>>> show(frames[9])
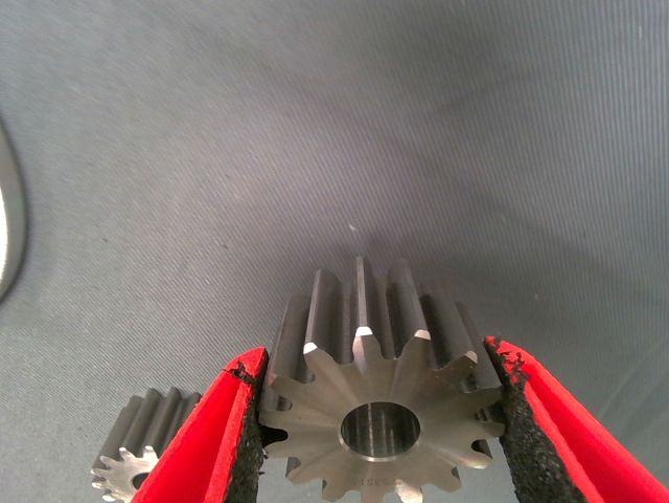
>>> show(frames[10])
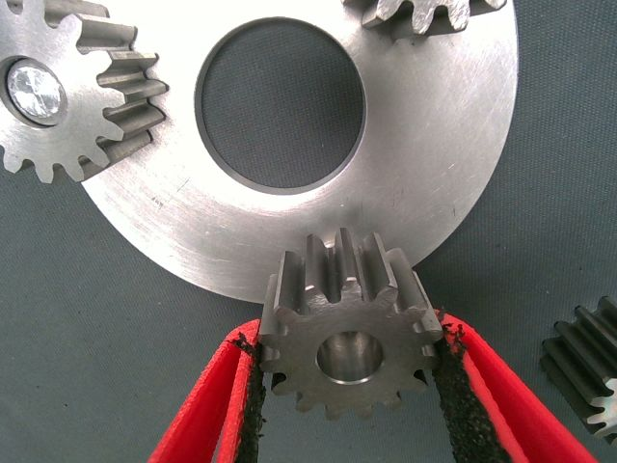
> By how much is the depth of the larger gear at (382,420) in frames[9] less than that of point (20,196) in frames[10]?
4.4 cm
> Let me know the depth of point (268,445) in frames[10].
18.8 cm
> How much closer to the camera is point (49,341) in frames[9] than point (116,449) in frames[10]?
5.0 cm
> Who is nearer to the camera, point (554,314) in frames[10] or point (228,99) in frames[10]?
Point (228,99) in frames[10]
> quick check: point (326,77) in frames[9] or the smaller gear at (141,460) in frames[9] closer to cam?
Point (326,77) in frames[9]
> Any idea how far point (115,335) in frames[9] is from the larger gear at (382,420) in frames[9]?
10.0 cm
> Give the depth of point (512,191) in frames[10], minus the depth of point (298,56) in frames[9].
3.6 cm
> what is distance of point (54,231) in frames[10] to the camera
13.4 cm
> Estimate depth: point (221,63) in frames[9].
9.2 cm
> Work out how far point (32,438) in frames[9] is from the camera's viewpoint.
16.5 cm
